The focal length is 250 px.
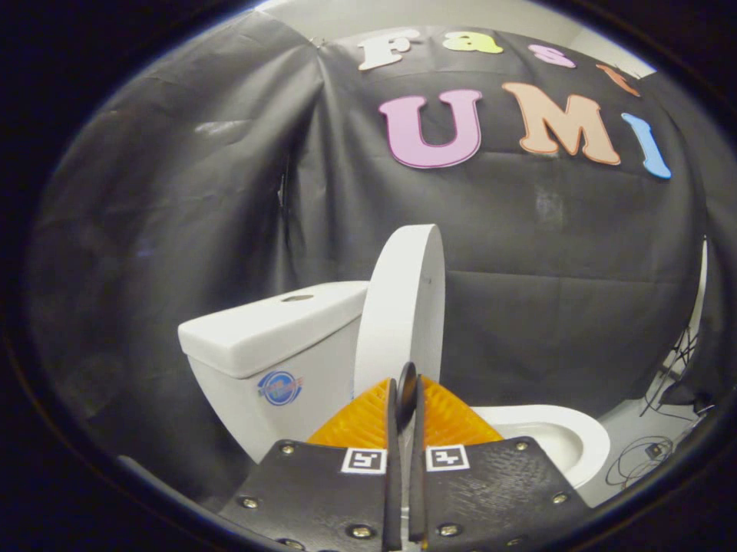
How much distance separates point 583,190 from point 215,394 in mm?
898

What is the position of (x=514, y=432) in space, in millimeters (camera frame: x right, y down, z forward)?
(254, 330, 315)

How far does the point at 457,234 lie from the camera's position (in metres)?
0.634

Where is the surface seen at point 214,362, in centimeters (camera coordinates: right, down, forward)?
(-14.2, 8.4, 18.3)

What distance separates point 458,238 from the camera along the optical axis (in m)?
0.633

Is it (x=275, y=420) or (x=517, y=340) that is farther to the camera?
(x=517, y=340)

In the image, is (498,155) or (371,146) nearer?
(498,155)

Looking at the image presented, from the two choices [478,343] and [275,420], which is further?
[478,343]

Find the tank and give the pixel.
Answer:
(269, 330)

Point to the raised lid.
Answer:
(402, 307)

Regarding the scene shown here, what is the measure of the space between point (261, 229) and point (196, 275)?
0.722 ft

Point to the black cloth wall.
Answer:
(160, 192)

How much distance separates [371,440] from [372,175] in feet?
2.540

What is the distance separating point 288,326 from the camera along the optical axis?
228 mm

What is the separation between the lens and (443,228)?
65.0cm

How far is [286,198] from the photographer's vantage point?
2.249 feet

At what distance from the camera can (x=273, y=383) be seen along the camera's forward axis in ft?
0.653

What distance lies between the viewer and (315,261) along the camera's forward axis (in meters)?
0.686

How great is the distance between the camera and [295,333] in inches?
9.21

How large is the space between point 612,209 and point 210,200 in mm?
1042
